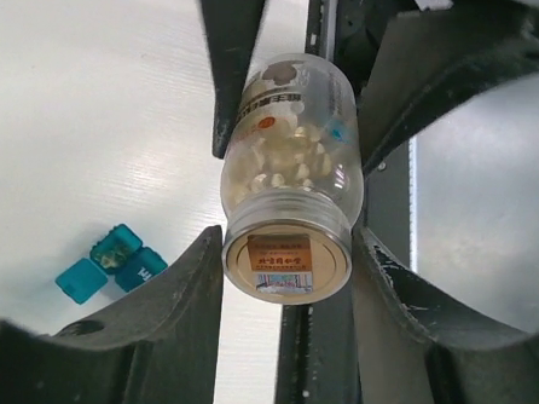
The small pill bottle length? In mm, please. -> Approximately 97 mm
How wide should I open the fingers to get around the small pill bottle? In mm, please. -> Approximately 50 mm
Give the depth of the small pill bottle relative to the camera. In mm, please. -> Approximately 149 mm
